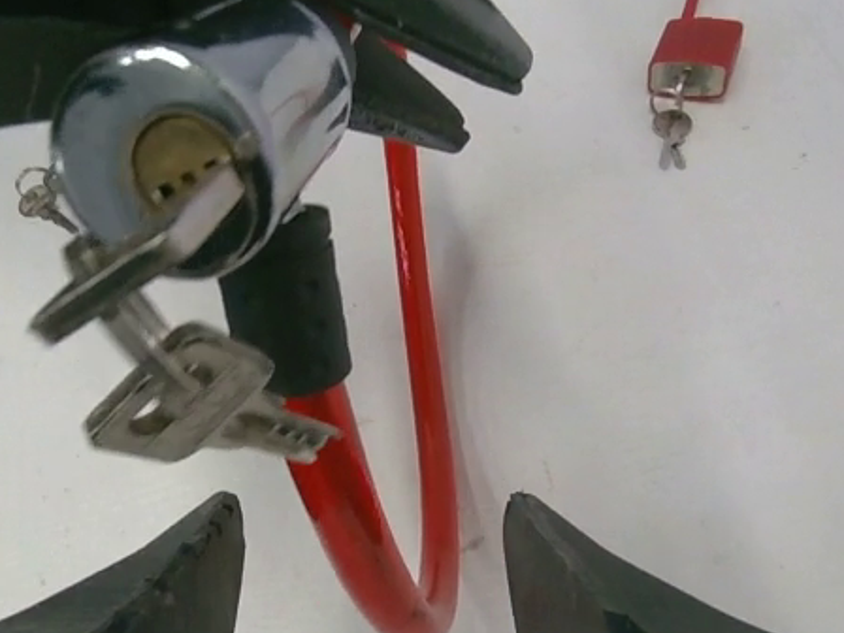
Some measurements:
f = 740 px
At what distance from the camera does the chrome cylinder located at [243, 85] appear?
roughly 0.071 metres
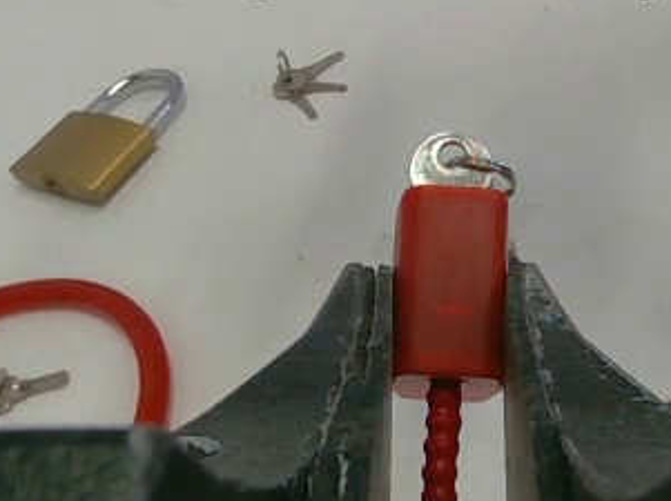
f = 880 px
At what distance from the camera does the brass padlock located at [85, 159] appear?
roughly 0.466 metres
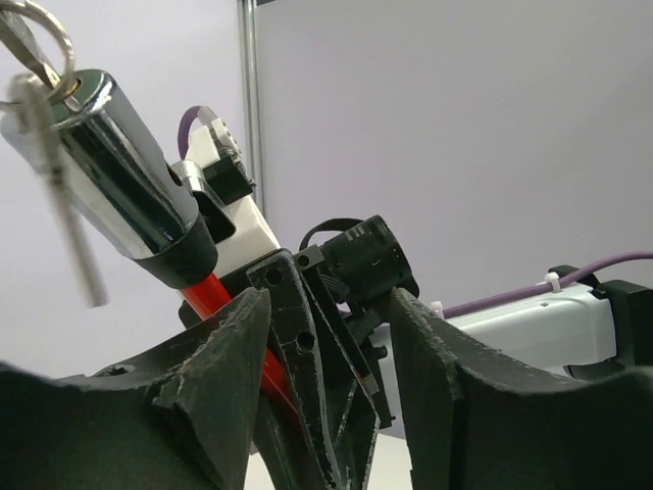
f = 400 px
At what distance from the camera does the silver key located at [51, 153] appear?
roughly 0.121 metres
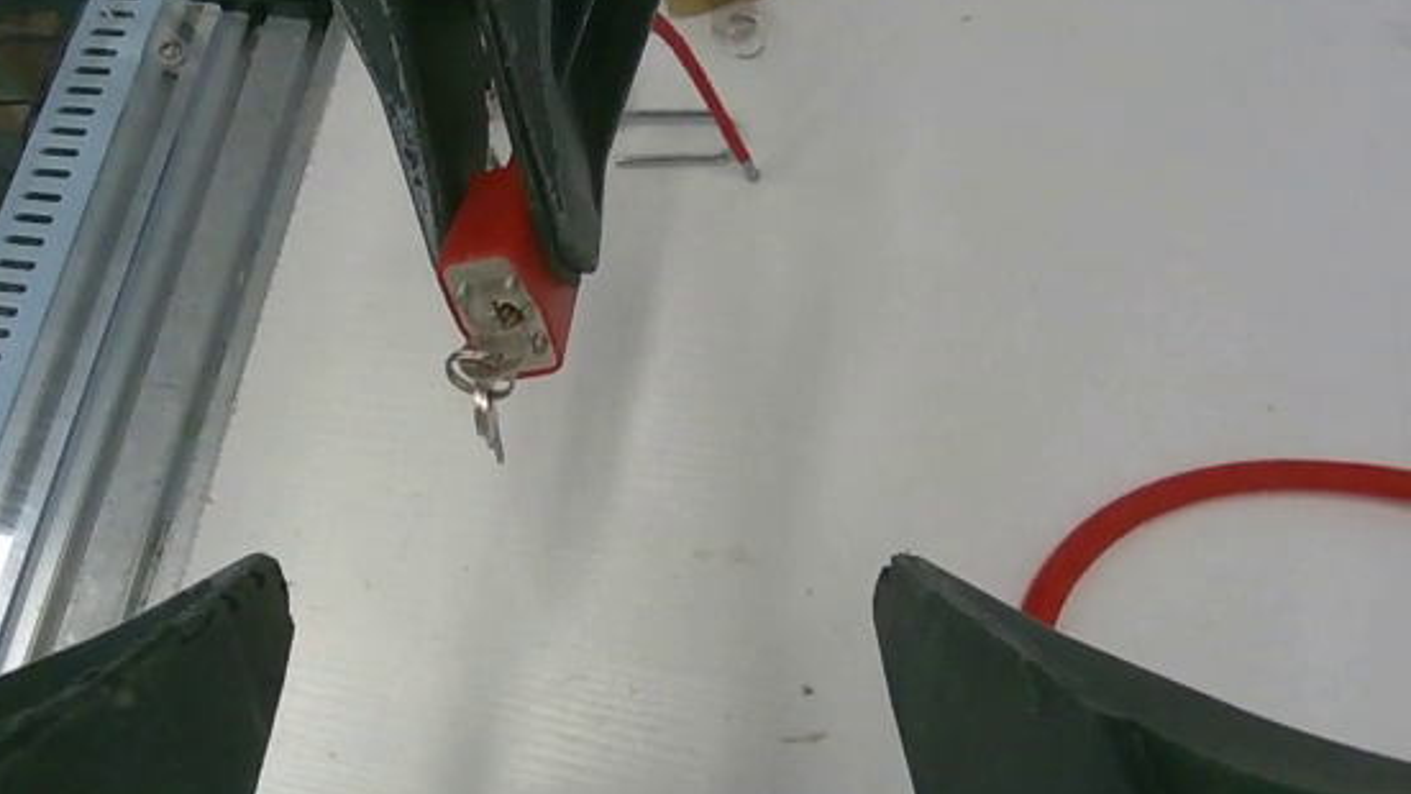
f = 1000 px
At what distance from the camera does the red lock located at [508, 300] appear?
roughly 0.194 metres
